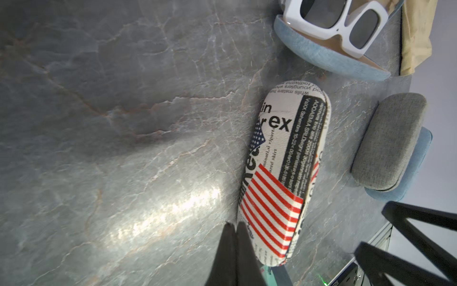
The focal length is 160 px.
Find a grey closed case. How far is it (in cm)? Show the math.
Position in the image: (388, 143)
Edges: (369, 188), (409, 92)
Apparent size = sqrt((409 - 369)^2 + (188 - 92)^2) = 104 px
Actual size: about 15.6 cm
Depth = focal length * actual size / apparent size = 160 * 15.6 / 104 = 24.0 cm
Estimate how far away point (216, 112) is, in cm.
14.5
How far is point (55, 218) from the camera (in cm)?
10.6
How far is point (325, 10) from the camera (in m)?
0.14
